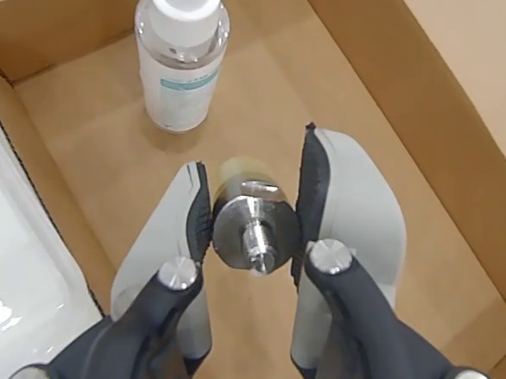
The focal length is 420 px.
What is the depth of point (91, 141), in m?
0.241
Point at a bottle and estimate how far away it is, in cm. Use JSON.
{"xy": [181, 21], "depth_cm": 15.1}
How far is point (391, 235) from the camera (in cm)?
10.2
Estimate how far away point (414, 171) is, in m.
0.283
